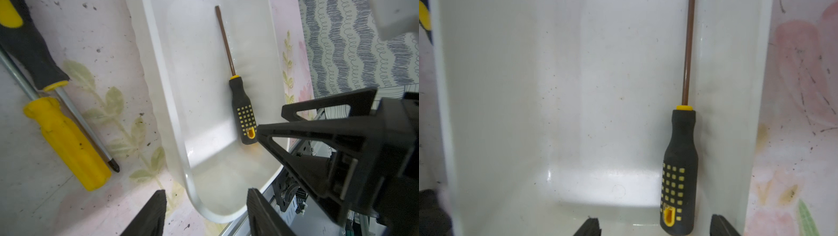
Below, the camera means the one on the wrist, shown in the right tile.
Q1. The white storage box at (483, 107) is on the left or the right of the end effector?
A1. left

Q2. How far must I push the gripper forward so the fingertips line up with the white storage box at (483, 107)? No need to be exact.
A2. about 0.04 meters

